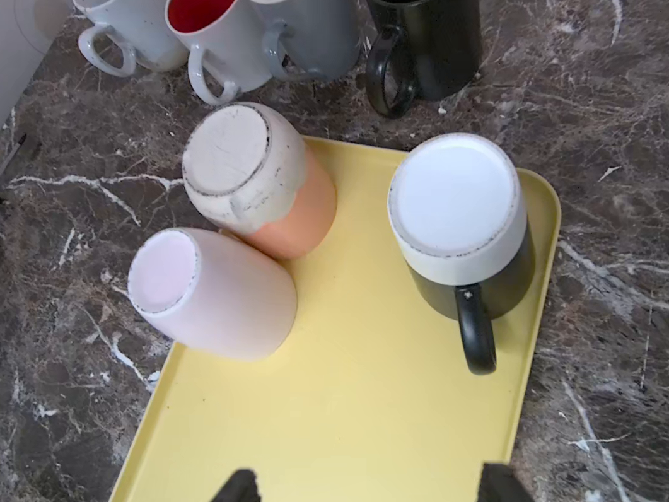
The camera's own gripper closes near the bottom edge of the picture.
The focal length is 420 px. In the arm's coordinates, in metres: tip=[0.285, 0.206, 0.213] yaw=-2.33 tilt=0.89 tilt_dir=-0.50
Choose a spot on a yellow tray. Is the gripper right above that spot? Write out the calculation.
Yellow tray: at (364, 426)
Where the gripper would land: (463, 448)
Offset right in the picture ~ -0.067 m
Offset up in the picture ~ 0.014 m
Picture right, in the arm's axes = (cos(yaw), sin(yaw)) = (cos(-2.33), sin(-2.33)) = (-0.688, -0.725)
Picture up, in the arm's axes = (-sin(yaw), cos(yaw)) = (0.725, -0.688)
Move = offset right * picture right + offset up * picture up = -0.067 * (-0.688, -0.725) + 0.014 * (0.725, -0.688) = (0.056, 0.039) m
Goal = tip + move = (0.285, 0.206) + (0.056, 0.039) = (0.341, 0.245) m
Distance to move = sqrt(0.056**2 + 0.039**2) = 0.068 m
Lined up (within 0.02 m)? 0.068 >= 0.02, so no
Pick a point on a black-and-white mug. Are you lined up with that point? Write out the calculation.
Black-and-white mug: at (456, 207)
Where the gripper would land: (463, 448)
Offset right in the picture ~ 0.018 m
Offset up in the picture ~ 0.109 m
Picture right, in the arm's axes = (cos(yaw), sin(yaw)) = (cos(-2.33), sin(-2.33)) = (-0.688, -0.725)
Picture up, in the arm's axes = (-sin(yaw), cos(yaw)) = (0.725, -0.688)
Move = offset right * picture right + offset up * picture up = 0.018 * (-0.688, -0.725) + 0.109 * (0.725, -0.688) = (0.067, -0.088) m
Goal = tip + move = (0.285, 0.206) + (0.067, -0.088) = (0.352, 0.118) m
Distance to move = sqrt(0.067**2 + (-0.088)**2) = 0.111 m
Lined up (within 0.02 m)? 0.111 >= 0.02, so no
